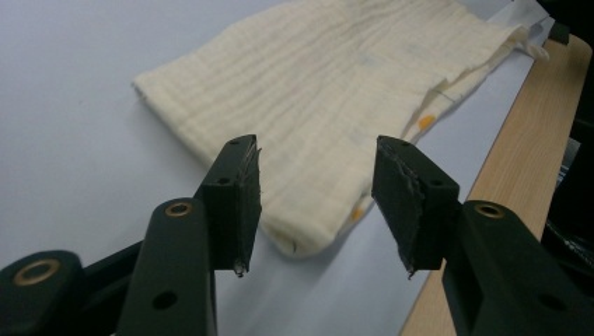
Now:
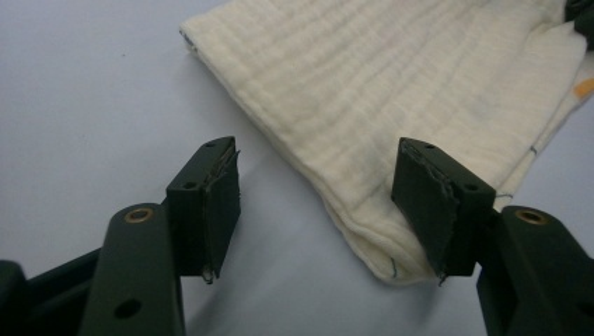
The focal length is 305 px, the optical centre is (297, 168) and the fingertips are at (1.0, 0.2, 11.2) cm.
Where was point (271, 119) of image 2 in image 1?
[203, 146]
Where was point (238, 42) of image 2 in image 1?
[178, 91]
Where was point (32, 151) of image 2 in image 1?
out of view
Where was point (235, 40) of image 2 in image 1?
[176, 90]
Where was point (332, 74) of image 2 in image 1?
[250, 113]
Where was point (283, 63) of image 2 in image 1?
[213, 106]
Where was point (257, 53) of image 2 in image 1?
[192, 99]
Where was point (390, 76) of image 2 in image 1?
[293, 114]
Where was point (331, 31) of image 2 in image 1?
[249, 82]
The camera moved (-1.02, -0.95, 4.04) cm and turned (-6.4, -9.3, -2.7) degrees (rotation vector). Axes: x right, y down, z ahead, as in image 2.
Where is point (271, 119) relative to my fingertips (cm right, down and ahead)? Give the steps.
Match in image 1: (203, 146)
Lens distortion: small
Corrected for the turn = (203, 146) rotated by (6.4, 9.3, 2.7) degrees = (256, 109)
Parallax in x = 256 - 271 = -15 px
Pixels from centre = 256 - 297 = -41 px
Depth = (focal length * move right - pixels from centre * move ahead) / parallax = (305 * (-1.02) - (-41) * 4.04) / (-15) = (-311.1 - (-165.64)) / (-15) = -145.46 / (-15) = 9.7 cm
Right of the camera = (x - centre x) * depth / focal length = (271 - 297) * 9.7 / 305 = -0.8 cm
Down from the camera = (y - centre y) * depth / focal length = (119 - 168) * 9.7 / 305 = -1.6 cm
Offset = (right, down, depth) - fingertips = (-0.8, -1.6, 9.7) - (1.0, 0.2, 11.2) = (-1.8, -1.8, -1.5) cm
Is that point where the fingertips would close? no
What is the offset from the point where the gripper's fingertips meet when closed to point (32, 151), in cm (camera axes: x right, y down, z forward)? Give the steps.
Match in image 1: out of view, so can't triangulate
Depth ≈ 11.8 cm
Right of the camera = (x - centre x) * depth / focal length = (32 - 297) * 11.8 / 305 = -10.3 cm
Down from the camera = (y - centre y) * depth / focal length = (151 - 168) * 11.8 / 305 = -0.7 cm
Offset = (right, down, depth) - fingertips = (-10.3, -0.7, 11.8) - (1.0, 0.2, 11.2) = (-11.3, -0.9, 0.6) cm
Is that point where the fingertips would close? no
